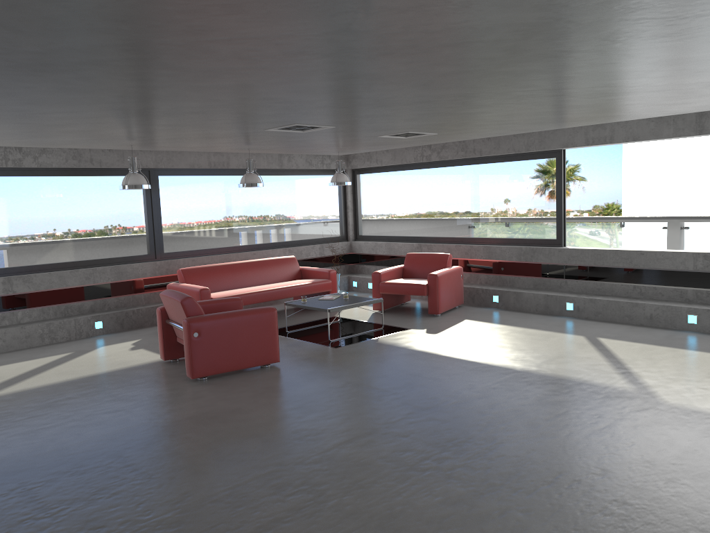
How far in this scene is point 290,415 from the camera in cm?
531

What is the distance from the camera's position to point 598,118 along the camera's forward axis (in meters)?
7.07

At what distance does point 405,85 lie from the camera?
4518 mm

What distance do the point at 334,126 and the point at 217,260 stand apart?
466 centimetres

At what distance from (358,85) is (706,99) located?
3.68 metres

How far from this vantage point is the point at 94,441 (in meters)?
4.88

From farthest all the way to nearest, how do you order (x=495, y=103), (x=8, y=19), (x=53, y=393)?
(x=53, y=393) > (x=495, y=103) > (x=8, y=19)

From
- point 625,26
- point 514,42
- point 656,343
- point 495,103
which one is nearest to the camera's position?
point 625,26

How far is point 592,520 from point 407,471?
3.93ft

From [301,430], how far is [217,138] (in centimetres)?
409

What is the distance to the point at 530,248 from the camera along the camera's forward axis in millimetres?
9776

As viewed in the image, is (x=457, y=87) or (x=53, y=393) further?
(x=53, y=393)

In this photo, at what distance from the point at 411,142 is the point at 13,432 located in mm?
6374

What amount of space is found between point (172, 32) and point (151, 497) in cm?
279

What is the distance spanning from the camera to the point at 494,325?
28.2 ft

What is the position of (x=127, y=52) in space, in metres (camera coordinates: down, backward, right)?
(-1.12, -3.23, -1.20)

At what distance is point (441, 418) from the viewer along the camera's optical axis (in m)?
5.09

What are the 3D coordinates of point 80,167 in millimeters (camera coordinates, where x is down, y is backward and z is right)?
(-1457, -9068, -4054)

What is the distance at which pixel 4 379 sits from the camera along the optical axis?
269 inches

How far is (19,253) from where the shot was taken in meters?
8.68

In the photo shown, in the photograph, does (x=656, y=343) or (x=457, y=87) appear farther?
(x=656, y=343)

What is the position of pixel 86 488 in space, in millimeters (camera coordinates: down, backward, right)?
(1467, -4072, -1779)

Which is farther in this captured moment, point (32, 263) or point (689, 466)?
point (32, 263)
